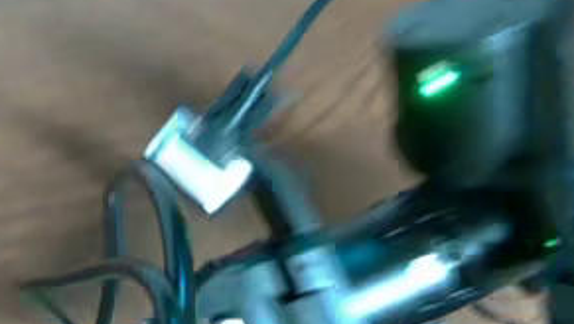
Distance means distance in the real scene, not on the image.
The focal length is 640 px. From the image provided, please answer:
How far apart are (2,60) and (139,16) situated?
134 mm

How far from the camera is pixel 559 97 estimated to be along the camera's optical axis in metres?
0.24

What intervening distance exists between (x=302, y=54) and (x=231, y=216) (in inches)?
8.26

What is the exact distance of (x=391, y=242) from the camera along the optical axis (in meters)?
0.27

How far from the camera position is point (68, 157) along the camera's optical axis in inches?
17.39

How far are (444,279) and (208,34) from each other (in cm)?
37.9

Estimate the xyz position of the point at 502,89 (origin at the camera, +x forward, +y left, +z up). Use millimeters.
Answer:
(239, -72, 24)

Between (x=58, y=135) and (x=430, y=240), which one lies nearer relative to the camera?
(x=430, y=240)

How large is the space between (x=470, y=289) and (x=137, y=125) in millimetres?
301

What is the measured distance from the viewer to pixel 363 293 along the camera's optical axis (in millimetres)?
256

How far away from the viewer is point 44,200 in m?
0.41

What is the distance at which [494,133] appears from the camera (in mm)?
245

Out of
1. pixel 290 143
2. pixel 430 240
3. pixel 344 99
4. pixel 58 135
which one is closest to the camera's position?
pixel 430 240

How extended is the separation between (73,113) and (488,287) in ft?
1.04

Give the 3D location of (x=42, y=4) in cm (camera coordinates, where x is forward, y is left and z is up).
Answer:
(49.6, 19.3, 12.4)

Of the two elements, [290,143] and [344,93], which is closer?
[290,143]

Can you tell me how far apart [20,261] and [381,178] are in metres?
0.34

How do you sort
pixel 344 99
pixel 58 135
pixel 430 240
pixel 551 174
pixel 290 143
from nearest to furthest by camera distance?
pixel 551 174 < pixel 430 240 < pixel 58 135 < pixel 290 143 < pixel 344 99

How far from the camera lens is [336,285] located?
0.759 ft

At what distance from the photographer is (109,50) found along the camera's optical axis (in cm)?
51.1

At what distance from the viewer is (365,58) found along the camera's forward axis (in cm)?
69.0

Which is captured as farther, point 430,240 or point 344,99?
point 344,99

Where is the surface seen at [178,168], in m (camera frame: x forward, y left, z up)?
(0.260, 0.045, -0.003)
